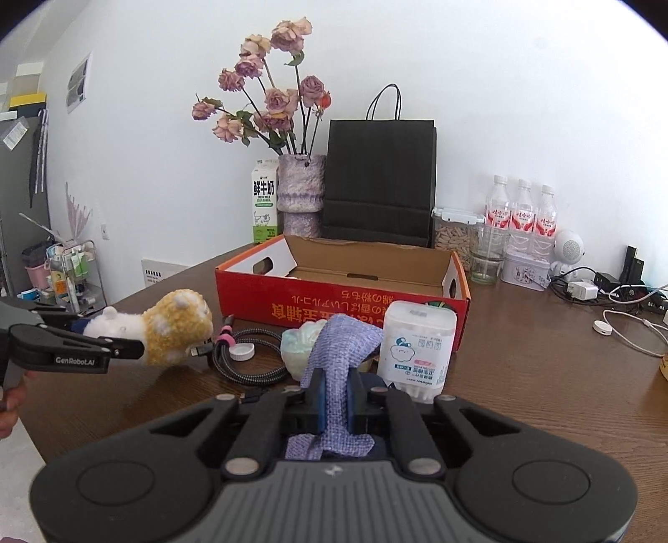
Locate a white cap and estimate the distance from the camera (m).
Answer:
(242,353), 0.330 m

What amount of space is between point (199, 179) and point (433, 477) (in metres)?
1.148

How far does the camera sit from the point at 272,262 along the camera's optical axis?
537 millimetres

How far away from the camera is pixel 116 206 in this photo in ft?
4.011

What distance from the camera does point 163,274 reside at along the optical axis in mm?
1218

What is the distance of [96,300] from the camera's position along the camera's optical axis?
149.4 cm

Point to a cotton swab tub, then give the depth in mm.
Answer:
[418, 347], 257 mm

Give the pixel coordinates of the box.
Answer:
(342, 305)

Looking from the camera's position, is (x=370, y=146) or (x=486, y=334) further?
(x=370, y=146)

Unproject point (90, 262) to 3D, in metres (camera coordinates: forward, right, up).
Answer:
(1.427, -1.465, 0.237)

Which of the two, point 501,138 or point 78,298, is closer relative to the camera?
point 501,138

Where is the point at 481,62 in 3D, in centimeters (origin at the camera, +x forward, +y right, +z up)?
(53.1, 36.1, 58.8)

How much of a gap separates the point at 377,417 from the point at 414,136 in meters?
0.643

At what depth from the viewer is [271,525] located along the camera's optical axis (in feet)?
0.130

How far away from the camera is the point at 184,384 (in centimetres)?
28.9

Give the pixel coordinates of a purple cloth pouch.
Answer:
(340, 355)

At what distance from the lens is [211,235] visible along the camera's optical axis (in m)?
1.038

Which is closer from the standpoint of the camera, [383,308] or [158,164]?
[383,308]

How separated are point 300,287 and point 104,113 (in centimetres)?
168.6

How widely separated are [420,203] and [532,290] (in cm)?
30.6

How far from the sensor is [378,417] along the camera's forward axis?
8.9 cm
